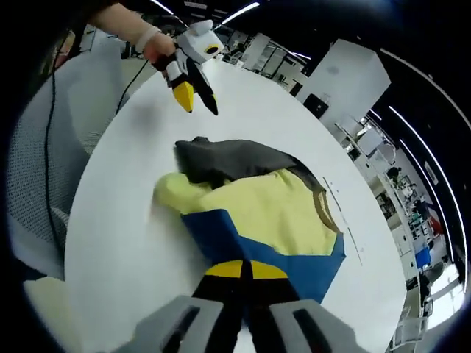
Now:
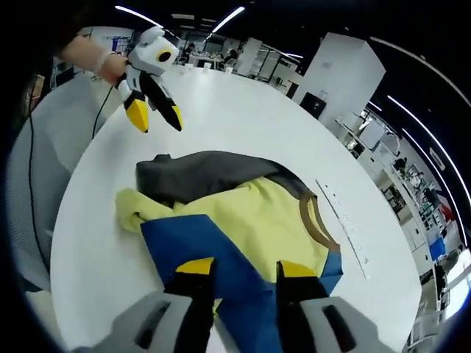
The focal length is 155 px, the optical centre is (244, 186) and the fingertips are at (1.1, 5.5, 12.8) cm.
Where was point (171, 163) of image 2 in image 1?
[213, 146]
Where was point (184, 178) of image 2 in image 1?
[228, 161]
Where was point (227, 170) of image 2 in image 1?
[259, 158]
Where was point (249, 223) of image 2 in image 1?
[279, 205]
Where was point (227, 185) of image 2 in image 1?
[260, 171]
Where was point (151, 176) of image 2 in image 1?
[199, 156]
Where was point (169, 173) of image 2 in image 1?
[216, 155]
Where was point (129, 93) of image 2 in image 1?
[178, 74]
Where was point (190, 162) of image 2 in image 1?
[230, 148]
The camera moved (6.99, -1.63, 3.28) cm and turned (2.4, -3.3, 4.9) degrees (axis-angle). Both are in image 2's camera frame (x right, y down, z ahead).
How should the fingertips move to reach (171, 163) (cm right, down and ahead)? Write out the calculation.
Match in image 1: (213, 146)
Lens distortion: too large to triangulate
Depth by eye ≈ 21.9 cm
Right of the camera ≈ -11.2 cm
Down from the camera ≈ -3.6 cm
From the fingertips = (right, down, depth) - fingertips = (-11.2, -3.6, 21.9) - (1.1, 5.5, 12.8) = (-12.3, -9.1, 9.1) cm
If I closed now, would that point be between the fingertips? no
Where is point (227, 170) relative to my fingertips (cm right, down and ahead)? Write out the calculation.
Match in image 1: (259, 158)
Lens distortion: small
Corrected for the turn = (259, 158) rotated by (-2.4, 3.3, -4.9) degrees = (266, 163)
Disparity in x = 266 - 227 = 39 px
Pixels from centre = 266 - 244 = 22 px
Depth = (focal length × move right - pixels from centre × move ahead) / disparity = (155 × 6.99 - 22 × 3.28) / 39 = (1083.45 - 72.16) / 39 = 1011.29 / 39 = 25.9 cm
Right of the camera = (x - centre x) × depth / focal length = (227 - 244) × 25.9 / 155 = -2.8 cm
Down from the camera = (y - centre y) × depth / focal length = (170 - 186) × 25.9 / 155 = -2.7 cm
From the fingertips = (right, down, depth) - fingertips = (-2.8, -2.7, 25.9) - (1.1, 5.5, 12.8) = (-3.9, -8.2, 13.1) cm
If I closed now, would that point be between the fingertips? no
